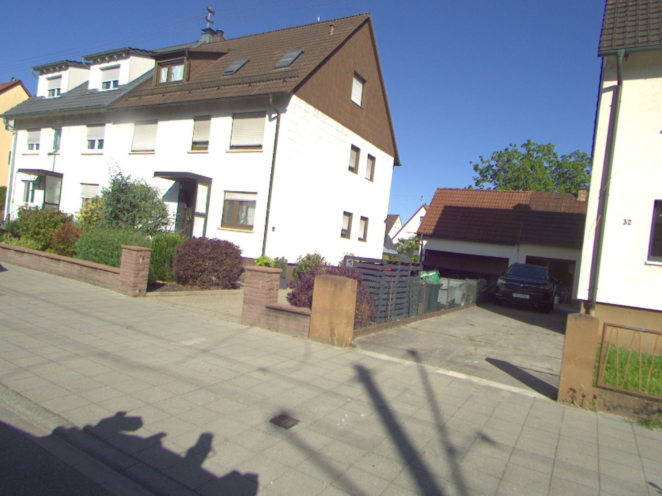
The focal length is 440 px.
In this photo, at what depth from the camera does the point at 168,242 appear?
11.2 metres

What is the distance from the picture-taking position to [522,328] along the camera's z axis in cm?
1100

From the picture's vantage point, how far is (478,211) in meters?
25.1

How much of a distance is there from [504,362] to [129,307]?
630cm

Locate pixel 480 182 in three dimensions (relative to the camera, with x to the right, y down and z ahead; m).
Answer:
(14.30, -6.04, 42.66)

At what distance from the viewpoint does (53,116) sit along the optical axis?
21266 millimetres

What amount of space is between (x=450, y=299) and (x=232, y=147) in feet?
30.3

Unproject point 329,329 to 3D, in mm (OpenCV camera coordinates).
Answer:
(-17, 1146, 6420)

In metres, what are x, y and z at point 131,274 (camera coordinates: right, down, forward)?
(-4.03, 0.52, 8.85)

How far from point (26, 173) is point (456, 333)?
21.7 m

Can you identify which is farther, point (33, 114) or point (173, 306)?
point (33, 114)

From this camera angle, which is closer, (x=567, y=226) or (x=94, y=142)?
(x=94, y=142)

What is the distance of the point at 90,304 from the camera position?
7.58 m

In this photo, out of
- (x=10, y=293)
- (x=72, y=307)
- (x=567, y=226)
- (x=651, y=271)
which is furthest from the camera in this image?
(x=567, y=226)

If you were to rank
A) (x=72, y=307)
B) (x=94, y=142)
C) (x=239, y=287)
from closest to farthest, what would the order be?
(x=72, y=307)
(x=239, y=287)
(x=94, y=142)

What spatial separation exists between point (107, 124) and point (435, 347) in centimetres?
1836

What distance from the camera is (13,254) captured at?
11.3m

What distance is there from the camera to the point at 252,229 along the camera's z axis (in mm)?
15216

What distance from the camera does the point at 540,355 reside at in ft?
25.5

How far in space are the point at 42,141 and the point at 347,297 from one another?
74.4 ft

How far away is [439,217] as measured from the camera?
25.6 m

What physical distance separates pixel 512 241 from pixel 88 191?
20648 mm

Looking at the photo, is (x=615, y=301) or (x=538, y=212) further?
(x=538, y=212)
